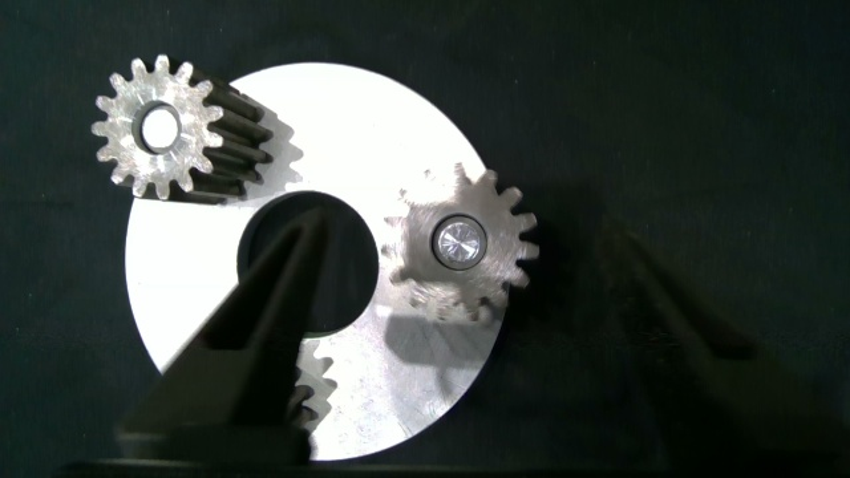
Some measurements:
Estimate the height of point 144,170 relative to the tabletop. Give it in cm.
3.4 cm
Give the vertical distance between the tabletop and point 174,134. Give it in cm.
3.4 cm
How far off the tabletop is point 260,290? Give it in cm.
6.8 cm
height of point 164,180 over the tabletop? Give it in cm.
3.4 cm
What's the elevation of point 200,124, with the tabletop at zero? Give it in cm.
3.4 cm
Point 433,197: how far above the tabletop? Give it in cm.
3.2 cm
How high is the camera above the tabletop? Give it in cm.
15.8 cm
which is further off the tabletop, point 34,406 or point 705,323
Point 705,323
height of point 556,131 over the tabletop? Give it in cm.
0.0 cm
